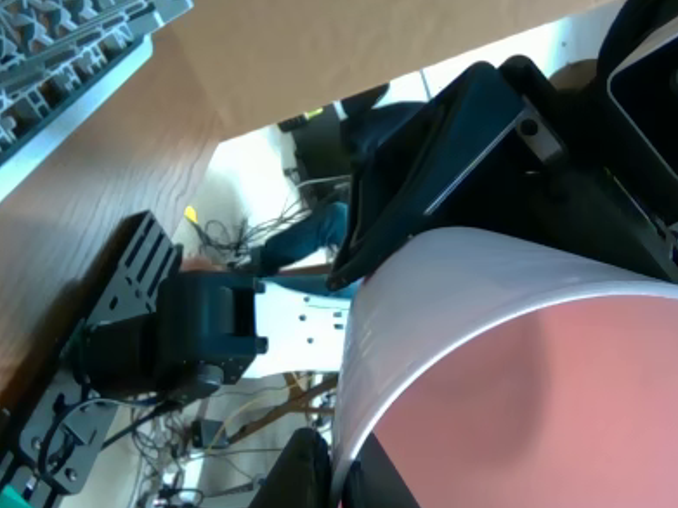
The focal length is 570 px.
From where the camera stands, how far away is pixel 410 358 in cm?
8.0

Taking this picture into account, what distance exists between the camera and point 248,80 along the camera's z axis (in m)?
0.877

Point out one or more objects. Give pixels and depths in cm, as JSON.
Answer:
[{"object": "cup", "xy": [599, 413], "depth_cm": 13.7}]

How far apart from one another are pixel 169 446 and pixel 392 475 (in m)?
1.994

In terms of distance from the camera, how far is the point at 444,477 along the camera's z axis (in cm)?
14.3

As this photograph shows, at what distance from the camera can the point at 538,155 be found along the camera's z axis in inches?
7.21

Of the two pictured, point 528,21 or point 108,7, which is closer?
point 108,7

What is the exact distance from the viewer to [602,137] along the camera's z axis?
0.600 feet

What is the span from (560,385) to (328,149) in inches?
139.66

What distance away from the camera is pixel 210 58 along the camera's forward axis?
33.68 inches

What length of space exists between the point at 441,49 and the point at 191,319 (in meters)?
0.635

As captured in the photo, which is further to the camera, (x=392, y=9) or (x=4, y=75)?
(x=392, y=9)

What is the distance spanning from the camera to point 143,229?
589 millimetres

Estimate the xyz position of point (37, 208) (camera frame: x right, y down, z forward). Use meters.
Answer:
(-0.259, -0.039, 0.476)

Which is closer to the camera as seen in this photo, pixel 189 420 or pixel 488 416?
pixel 488 416

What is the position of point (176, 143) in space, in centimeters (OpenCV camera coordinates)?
(-21.8, -14.9, 75.0)

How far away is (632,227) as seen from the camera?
0.567 ft

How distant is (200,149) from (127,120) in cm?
17.7
